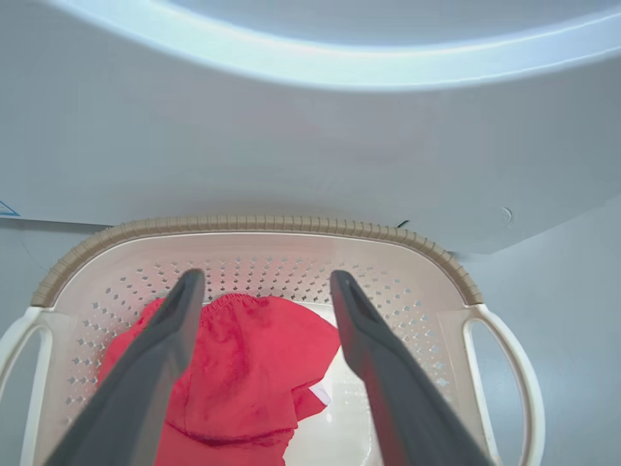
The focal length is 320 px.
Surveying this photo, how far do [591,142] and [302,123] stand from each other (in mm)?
166

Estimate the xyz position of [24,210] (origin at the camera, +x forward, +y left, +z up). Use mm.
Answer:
(241, 243, 20)

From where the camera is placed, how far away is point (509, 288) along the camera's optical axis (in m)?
0.441

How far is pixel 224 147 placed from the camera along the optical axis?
0.191m

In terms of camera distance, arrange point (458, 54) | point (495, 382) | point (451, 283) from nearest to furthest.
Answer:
point (458, 54) < point (451, 283) < point (495, 382)

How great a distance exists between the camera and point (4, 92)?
0.143m

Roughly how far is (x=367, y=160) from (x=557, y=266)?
45.7 cm

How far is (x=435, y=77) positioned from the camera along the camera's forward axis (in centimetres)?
14.6

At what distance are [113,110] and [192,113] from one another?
0.043 meters

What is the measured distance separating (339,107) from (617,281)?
2.139ft

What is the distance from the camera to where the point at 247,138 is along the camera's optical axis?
0.600 ft

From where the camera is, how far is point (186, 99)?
0.153 m

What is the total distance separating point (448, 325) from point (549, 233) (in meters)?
0.442

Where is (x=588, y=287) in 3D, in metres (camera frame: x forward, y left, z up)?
(0.522, -0.429, -0.085)

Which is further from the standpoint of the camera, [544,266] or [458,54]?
[544,266]

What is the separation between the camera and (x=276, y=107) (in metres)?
0.159

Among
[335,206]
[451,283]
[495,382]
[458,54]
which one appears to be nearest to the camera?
[458,54]

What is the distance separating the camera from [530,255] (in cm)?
48.6

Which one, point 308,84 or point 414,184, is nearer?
point 308,84

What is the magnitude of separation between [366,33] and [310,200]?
0.142 metres

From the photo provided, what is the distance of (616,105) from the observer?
0.166 meters

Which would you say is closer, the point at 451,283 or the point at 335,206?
the point at 451,283

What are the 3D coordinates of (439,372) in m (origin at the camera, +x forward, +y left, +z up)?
(0.195, -0.077, -0.084)
